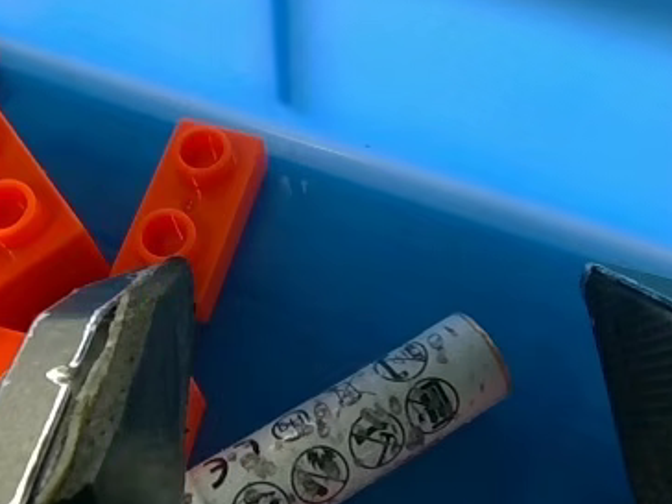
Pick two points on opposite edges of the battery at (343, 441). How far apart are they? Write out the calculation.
True size ≈ 1.3 cm
Endpoints: (315, 397), (368, 482)
Apparent size = √((368 - 315)² + (482 - 397)²) = 100 px
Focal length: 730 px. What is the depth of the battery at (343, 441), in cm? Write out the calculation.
Depth = focal length · true size / apparent size = 730 · 1.3 / 100 = 9.5 cm
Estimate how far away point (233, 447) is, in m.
0.098
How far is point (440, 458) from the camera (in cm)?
10.6
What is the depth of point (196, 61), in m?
0.130
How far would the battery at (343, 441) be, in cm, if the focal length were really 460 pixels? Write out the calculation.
Depth = focal length · true size / apparent size = 460 · 1.3 / 100 = 6.0 cm
